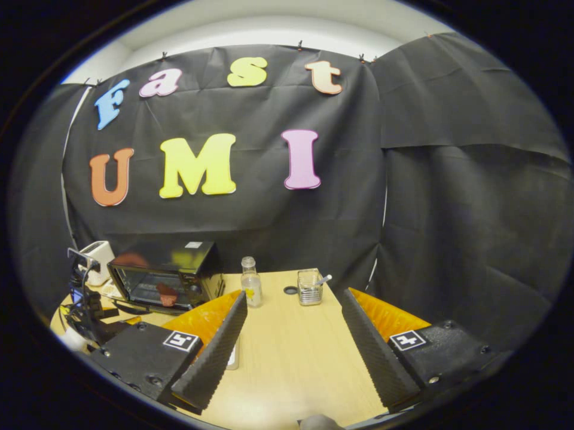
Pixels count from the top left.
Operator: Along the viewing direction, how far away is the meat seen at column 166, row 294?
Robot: 47.1 cm or so.
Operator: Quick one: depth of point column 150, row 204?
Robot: That's 71.9 cm.
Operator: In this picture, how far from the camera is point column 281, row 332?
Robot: Roughly 42.1 cm.
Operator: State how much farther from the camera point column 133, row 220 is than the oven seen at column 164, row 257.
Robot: Something like 22.8 cm.
